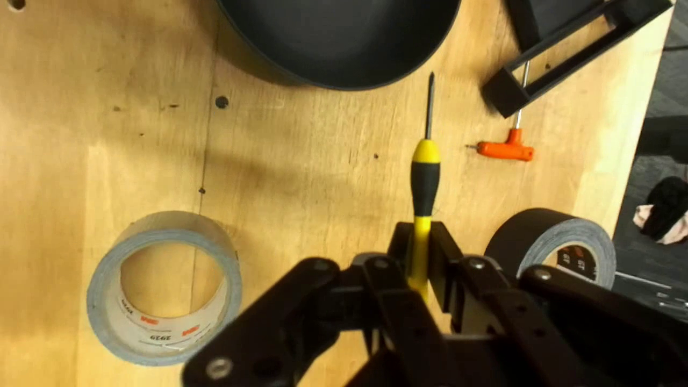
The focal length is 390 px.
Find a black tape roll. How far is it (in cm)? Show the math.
Pixel: (529, 237)
Edges: (492, 237), (615, 253)
Size in the image = √((615 − 492)² + (253 − 237)²) = 124 px
True size ≈ 12.8 cm
Distance from the camera = focal length × true size ÷ size in the image = 390 × 12.8 ÷ 124 = 40.3 cm
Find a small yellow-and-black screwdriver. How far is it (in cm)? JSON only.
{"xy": [424, 185], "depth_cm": 15.6}
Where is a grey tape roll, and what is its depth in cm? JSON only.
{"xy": [102, 284], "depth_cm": 24.9}
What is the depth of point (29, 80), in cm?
25.7
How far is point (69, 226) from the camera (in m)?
0.280
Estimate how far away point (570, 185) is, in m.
0.427
